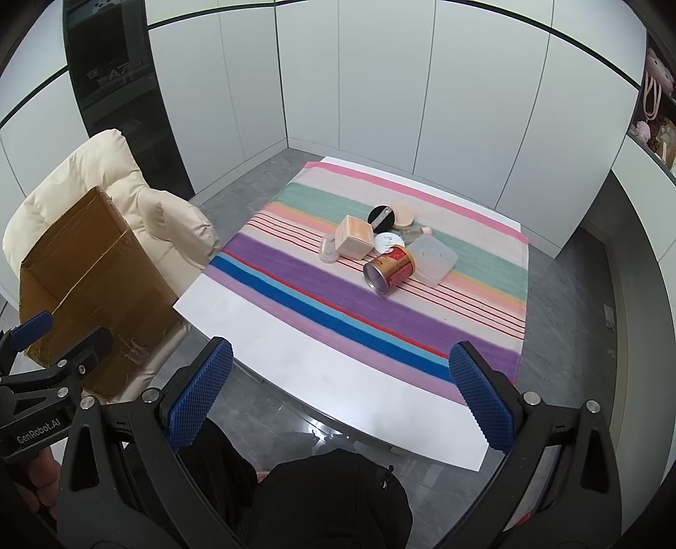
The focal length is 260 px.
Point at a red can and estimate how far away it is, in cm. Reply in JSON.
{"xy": [390, 269], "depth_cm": 37.2}
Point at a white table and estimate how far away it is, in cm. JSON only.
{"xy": [296, 368], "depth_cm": 33.4}
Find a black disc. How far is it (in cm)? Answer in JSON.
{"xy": [381, 216], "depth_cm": 48.0}
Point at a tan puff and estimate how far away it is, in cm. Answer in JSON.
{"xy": [404, 216], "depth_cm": 49.4}
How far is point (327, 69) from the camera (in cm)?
107.9
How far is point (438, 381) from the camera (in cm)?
31.5
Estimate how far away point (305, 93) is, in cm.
126.1
